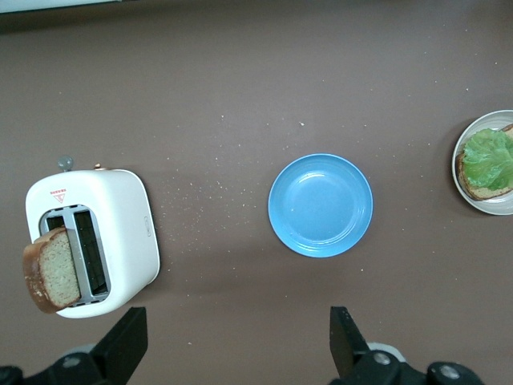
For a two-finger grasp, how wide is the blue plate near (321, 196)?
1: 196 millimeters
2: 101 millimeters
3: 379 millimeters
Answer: 1
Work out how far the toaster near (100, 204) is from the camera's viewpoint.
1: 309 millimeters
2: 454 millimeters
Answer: 2
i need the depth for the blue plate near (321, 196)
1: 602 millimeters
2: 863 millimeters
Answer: 1
